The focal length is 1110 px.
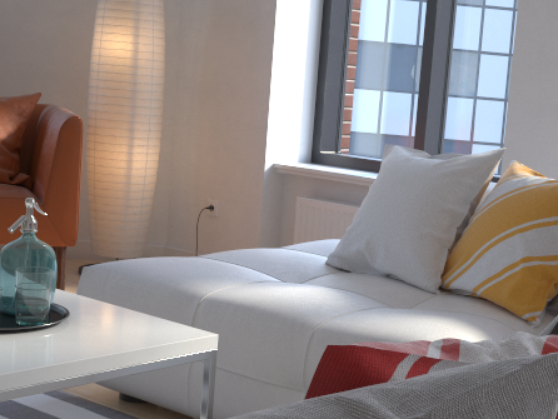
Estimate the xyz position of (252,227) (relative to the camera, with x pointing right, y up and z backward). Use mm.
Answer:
(-128, -86, -5439)

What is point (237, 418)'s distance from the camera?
2.38 ft

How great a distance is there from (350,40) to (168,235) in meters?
1.38

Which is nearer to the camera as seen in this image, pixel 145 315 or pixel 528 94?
pixel 145 315

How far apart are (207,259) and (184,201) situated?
2.21m

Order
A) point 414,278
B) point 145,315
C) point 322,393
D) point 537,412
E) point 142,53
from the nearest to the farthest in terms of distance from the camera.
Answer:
1. point 537,412
2. point 322,393
3. point 145,315
4. point 414,278
5. point 142,53

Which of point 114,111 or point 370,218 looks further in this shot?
point 114,111

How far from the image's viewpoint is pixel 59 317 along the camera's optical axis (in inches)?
100

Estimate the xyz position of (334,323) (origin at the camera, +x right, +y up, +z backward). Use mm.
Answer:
(143, -292, -2835)

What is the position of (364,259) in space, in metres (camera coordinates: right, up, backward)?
(0.27, -0.16, -3.49)

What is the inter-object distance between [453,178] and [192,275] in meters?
0.84

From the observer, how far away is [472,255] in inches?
125

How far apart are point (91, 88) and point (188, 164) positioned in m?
0.68

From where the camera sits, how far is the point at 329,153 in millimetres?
5585

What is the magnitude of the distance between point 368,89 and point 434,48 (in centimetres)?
51

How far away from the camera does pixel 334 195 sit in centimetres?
528

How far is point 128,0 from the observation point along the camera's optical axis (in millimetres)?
5188

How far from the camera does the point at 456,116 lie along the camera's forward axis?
17.0ft

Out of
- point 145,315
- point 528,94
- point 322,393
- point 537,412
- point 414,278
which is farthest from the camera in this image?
point 528,94

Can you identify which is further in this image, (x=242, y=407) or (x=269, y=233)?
(x=269, y=233)

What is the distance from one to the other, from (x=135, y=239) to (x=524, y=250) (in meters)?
2.72

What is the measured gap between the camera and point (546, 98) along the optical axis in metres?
4.35

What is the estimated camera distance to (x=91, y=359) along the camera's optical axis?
7.31 feet
